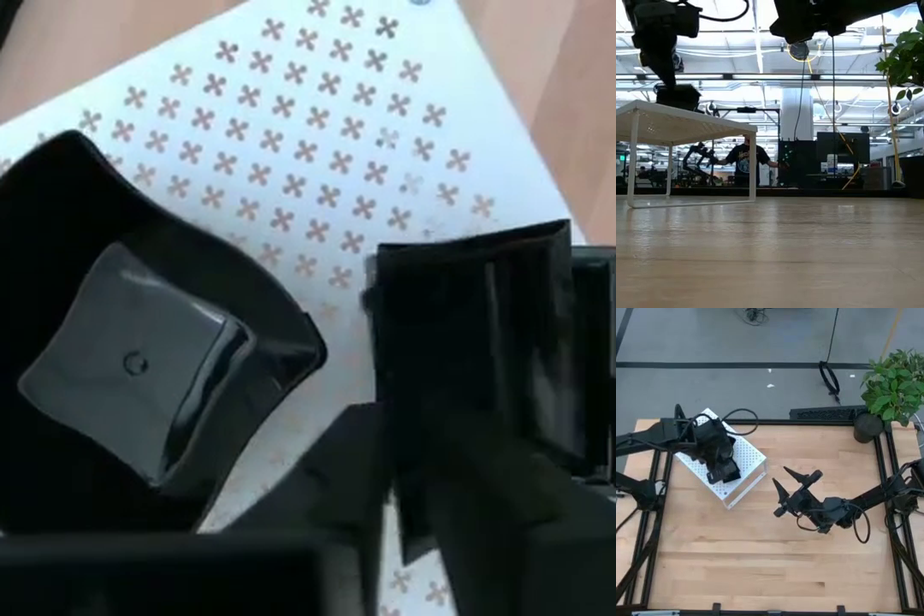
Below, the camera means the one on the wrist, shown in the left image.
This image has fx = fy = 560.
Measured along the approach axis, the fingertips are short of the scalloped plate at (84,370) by 1.9 inches.
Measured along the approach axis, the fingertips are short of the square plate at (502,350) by 1.4 inches.
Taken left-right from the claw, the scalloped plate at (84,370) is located 3.4 inches to the left.
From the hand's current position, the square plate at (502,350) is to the right.
